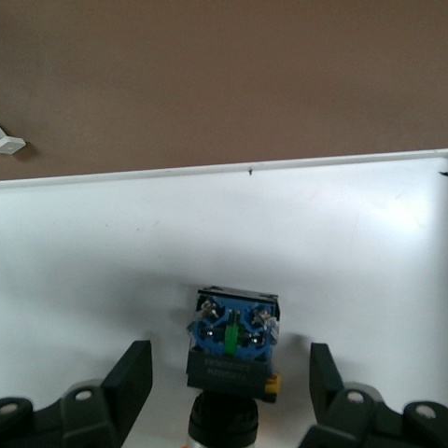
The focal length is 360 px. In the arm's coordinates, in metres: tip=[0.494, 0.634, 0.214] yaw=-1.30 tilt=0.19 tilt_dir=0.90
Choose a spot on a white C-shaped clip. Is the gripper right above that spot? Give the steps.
White C-shaped clip: at (3, 144)
Going straight down, the gripper lands at: (233, 356)
Error right in the image ≈ -0.285 m
Error up in the image ≈ 0.162 m
Image right, in the arm's axes = (cos(yaw), sin(yaw)) = (cos(-1.30), sin(-1.30)) = (0.267, -0.964)
Image up, in the arm's axes = (-sin(yaw), cos(yaw)) = (0.964, 0.267)
Move = error right × image right + error up × image up = -0.285 × (0.267, -0.964) + 0.162 × (0.964, 0.267) = (0.080, 0.318) m
Goal = tip + move = (0.494, 0.634) + (0.080, 0.318) = (0.574, 0.952) m
Distance to move = √(0.080² + 0.318²) = 0.328 m
Lined up (within 0.02 m)? 0.328 ≥ 0.02, so no
